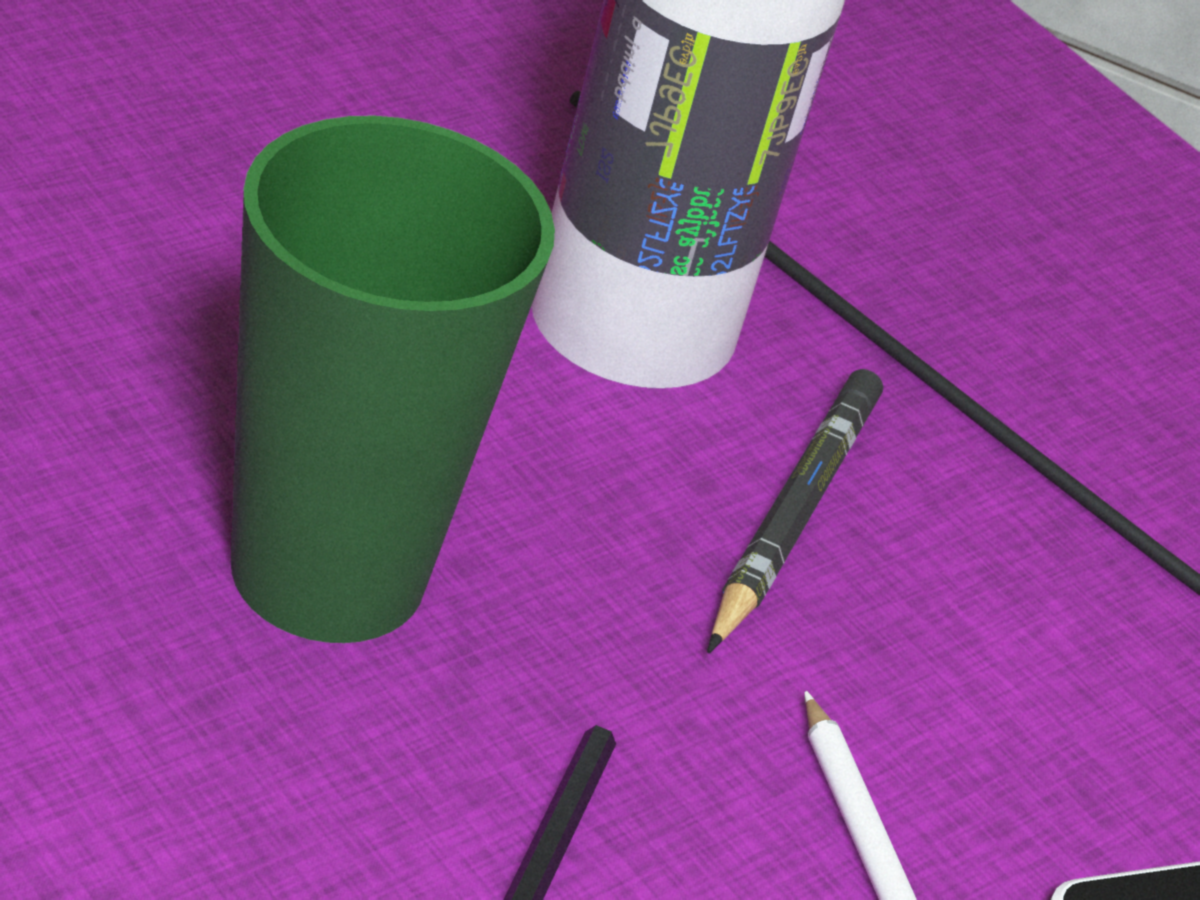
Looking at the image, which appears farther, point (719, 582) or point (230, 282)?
point (230, 282)

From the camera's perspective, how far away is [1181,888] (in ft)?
2.094

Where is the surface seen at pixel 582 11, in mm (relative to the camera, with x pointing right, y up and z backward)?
(-6, 143, -883)

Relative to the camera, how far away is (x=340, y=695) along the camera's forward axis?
25.17 inches

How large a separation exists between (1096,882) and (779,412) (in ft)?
0.576

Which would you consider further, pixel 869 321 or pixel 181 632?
pixel 869 321

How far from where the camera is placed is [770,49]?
0.676m

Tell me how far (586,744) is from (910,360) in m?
0.193

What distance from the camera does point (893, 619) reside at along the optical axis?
2.292 ft

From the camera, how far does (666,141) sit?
694 millimetres

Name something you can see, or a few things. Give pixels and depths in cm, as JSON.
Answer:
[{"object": "pencil", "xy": [796, 502], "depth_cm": 71.0}]

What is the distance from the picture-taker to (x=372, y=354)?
57.9 cm

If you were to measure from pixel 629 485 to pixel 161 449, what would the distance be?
12.3cm

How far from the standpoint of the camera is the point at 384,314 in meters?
0.571

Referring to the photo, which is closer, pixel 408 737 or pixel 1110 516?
pixel 408 737

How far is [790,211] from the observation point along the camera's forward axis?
2.704 feet

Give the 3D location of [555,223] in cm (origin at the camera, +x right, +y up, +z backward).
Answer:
(-1.2, 6.2, -74.0)

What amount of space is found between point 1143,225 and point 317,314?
1.211 feet
